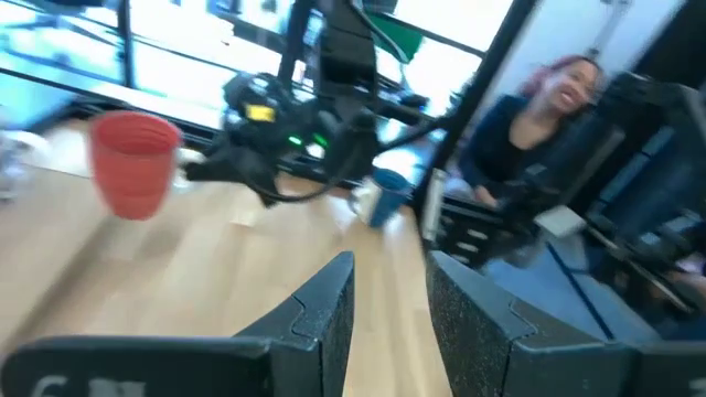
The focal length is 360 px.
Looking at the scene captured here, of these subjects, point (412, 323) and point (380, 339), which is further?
point (412, 323)

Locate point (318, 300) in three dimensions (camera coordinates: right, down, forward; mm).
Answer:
(-8, 20, 72)

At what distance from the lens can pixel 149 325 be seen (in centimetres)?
42.2

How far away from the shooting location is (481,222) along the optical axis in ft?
2.84

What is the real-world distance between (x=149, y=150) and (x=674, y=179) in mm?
2759

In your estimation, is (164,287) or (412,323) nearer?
(164,287)

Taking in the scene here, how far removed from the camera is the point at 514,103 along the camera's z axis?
4.944 feet

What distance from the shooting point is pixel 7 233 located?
403 millimetres

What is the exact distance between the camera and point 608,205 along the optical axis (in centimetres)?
267.0

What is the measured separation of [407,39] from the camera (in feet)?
10.64

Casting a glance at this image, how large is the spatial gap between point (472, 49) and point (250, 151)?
11.764 ft

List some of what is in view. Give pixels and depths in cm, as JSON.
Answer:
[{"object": "person", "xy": [552, 121], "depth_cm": 143.9}]

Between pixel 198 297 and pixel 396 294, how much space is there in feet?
1.01

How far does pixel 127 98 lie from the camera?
2.489 ft

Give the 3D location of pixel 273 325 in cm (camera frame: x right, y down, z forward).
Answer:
(-1.4, 2.1, 6.2)

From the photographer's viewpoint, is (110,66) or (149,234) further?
(110,66)

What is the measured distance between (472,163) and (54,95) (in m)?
1.44

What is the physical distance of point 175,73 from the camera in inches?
99.54
